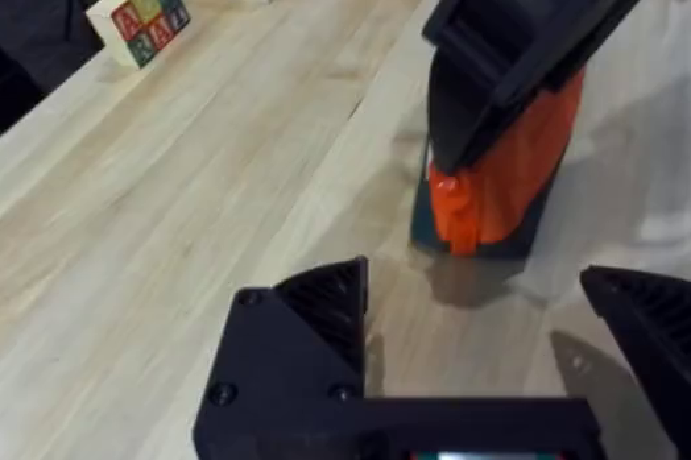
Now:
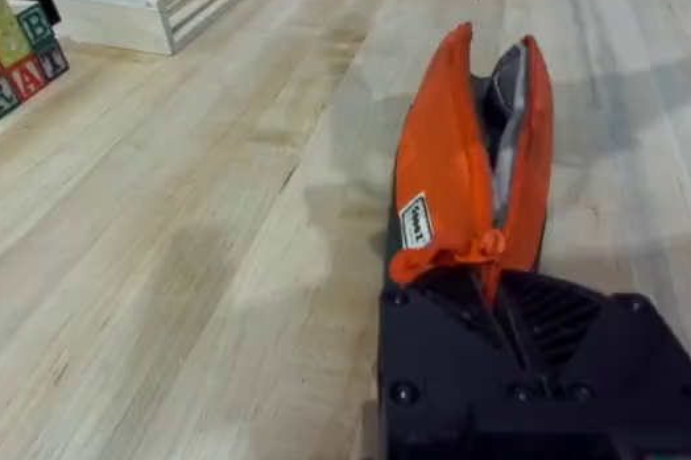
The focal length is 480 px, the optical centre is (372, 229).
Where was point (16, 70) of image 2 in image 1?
[152, 26]
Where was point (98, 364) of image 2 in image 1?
[211, 244]
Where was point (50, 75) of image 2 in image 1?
[177, 28]
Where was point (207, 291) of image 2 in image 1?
[286, 197]
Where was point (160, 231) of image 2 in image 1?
[254, 152]
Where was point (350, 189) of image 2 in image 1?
[404, 117]
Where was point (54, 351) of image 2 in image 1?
[184, 234]
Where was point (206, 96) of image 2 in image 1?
[294, 39]
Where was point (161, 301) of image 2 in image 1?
[254, 203]
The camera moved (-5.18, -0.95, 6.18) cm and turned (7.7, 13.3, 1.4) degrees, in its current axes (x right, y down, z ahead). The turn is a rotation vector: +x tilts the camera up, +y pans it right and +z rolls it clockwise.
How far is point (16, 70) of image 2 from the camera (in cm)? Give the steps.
Same point in image 1: (152, 26)
Lens distortion: small
With the camera's turn undone = (152, 26) rotated by (-7.7, -13.3, -1.4) degrees = (9, 82)
Shift in y = 82 - 70 = 12 px
Pixels from centre = 82 - 229 = -147 px
Depth = (focal length · move down - pixels from centre · move ahead) / shift = (480 · (-0.95) - (-147) · 6.18) / 12 = (-456 - (-908.46)) / 12 = 452.46 / 12 = 37.7 cm
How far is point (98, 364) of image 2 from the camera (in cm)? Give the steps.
Same point in image 1: (211, 244)
Lens distortion: small
With the camera's turn undone = (211, 244) rotated by (-7.7, -13.3, -1.4) degrees = (71, 321)
Shift in y = 321 - 364 = -43 px
Pixels from centre = 321 - 229 = 92 px
Depth = (focal length · move down - pixels from centre · move ahead) / shift = (480 · (-0.95) - 92 · 6.18) / (-43) = (-456 - 568.56) / (-43) = -1024.56 / (-43) = 23.8 cm
